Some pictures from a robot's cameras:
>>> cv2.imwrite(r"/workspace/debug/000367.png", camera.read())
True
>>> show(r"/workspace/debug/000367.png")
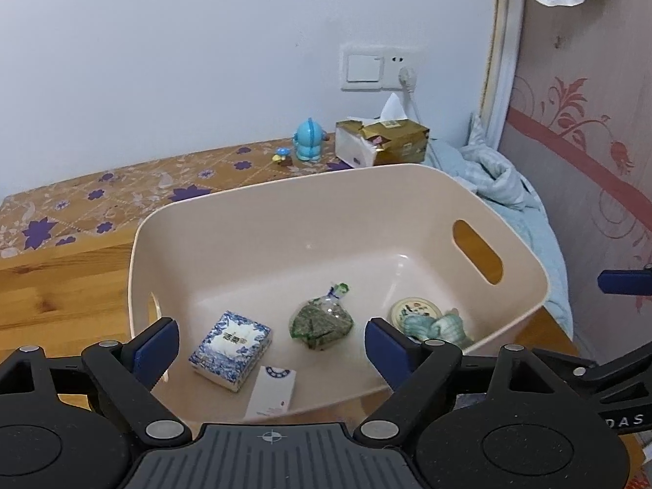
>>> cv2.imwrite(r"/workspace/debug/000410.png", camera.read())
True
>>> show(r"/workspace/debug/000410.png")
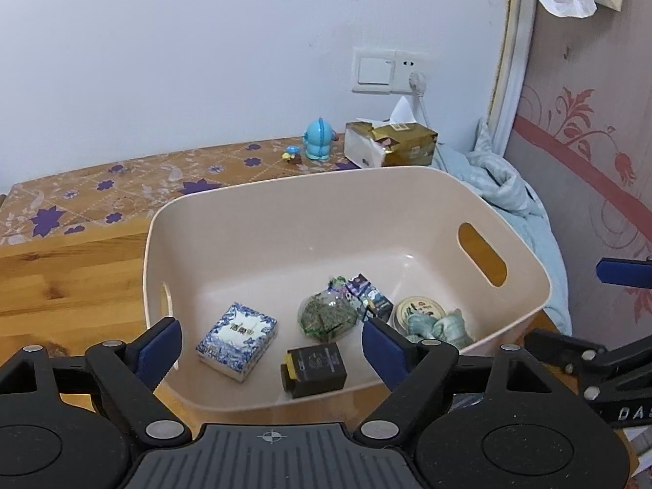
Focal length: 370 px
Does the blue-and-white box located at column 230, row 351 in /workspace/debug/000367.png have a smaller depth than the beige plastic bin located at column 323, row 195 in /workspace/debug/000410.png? Yes.
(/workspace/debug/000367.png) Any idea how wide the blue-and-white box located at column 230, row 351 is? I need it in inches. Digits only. 2.0
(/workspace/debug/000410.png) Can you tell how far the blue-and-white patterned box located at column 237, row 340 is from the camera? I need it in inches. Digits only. 12.1
